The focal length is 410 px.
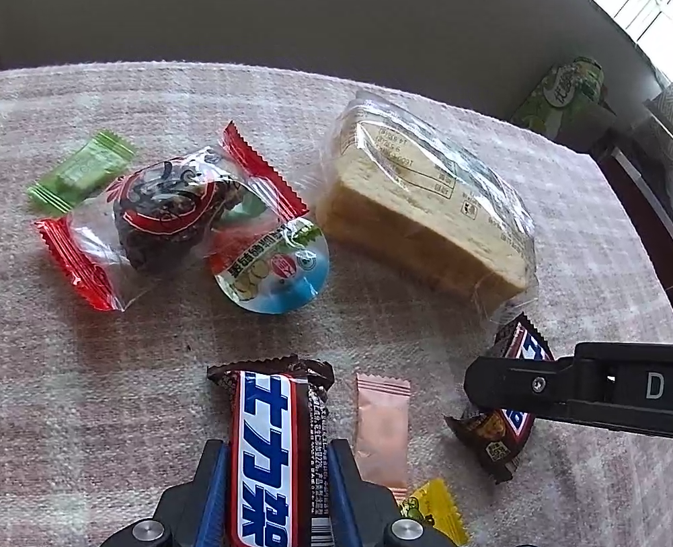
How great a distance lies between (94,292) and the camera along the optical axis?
0.366 feet

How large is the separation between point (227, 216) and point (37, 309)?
0.07 m

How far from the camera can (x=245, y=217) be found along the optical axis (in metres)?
0.14

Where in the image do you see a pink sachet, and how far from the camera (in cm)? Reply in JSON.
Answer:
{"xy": [381, 430], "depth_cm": 13.8}

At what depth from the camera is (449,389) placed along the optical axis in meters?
0.17

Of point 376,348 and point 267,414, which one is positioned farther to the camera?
point 376,348

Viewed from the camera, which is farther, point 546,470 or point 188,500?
point 546,470

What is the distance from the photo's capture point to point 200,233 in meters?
0.13

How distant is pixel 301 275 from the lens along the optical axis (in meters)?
0.14

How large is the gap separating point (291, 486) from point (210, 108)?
0.19 meters

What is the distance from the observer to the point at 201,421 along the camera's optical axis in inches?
4.73

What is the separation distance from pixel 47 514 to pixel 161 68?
0.756 feet

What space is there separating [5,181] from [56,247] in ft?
0.19

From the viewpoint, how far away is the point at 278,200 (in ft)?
0.47

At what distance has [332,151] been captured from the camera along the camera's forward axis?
0.18 m

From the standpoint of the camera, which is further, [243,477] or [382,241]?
[382,241]

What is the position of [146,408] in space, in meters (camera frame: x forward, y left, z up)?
(0.115, 0.059, -0.041)

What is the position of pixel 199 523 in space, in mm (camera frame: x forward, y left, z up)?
(69, 27, -50)
